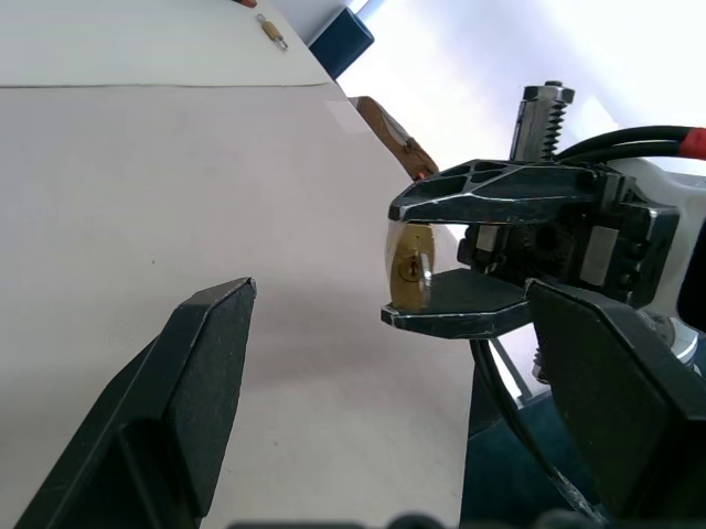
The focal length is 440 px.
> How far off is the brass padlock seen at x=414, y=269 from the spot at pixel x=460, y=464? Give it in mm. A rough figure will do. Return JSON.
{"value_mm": 290}
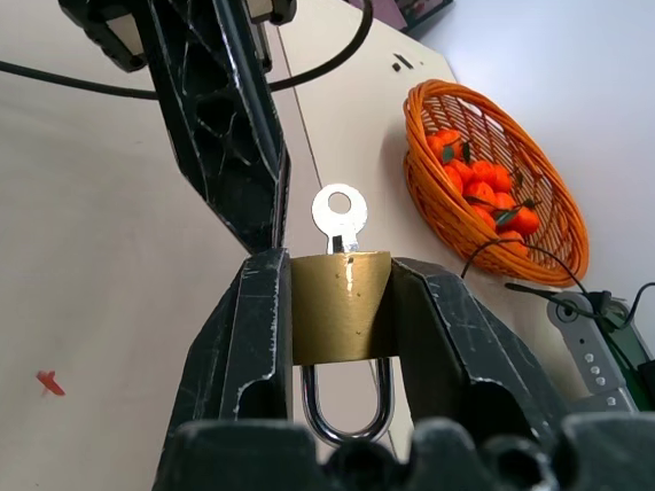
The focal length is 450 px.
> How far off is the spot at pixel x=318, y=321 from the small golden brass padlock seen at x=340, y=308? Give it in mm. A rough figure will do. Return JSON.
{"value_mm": 5}
